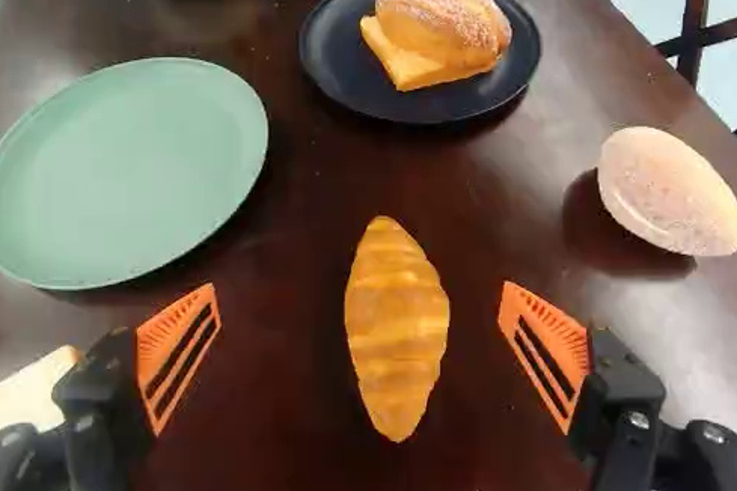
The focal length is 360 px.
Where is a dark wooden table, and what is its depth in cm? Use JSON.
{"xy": [285, 463], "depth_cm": 21.4}
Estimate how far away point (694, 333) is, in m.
0.239
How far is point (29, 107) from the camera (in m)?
0.368
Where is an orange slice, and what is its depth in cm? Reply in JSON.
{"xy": [409, 70], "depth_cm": 34.7}
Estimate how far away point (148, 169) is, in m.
0.315
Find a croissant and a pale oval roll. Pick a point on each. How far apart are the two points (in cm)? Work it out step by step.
Croissant: pixel (398, 326), depth: about 20.8 cm
Pale oval roll: pixel (677, 195), depth: about 23.8 cm
Gap across the image: about 20.7 cm
Depth gap = 23.8 - 20.8 = 3.0 cm
Straight-line distance = sqrt(gap across the image^2 + depth gap^2) = sqrt(20.7^2 + 3.0^2) = 20.9 cm
